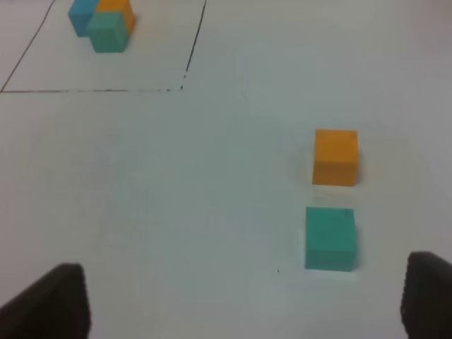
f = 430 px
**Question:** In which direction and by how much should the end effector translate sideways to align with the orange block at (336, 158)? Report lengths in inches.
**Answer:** Looks like 4.3 in right.

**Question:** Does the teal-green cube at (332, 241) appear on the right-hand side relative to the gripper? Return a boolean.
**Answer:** True

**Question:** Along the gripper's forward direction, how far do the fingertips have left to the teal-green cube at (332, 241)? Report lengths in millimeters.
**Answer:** That'd be 203 mm.

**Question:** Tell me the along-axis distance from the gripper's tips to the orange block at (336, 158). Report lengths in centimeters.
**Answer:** Still 27.7 cm.

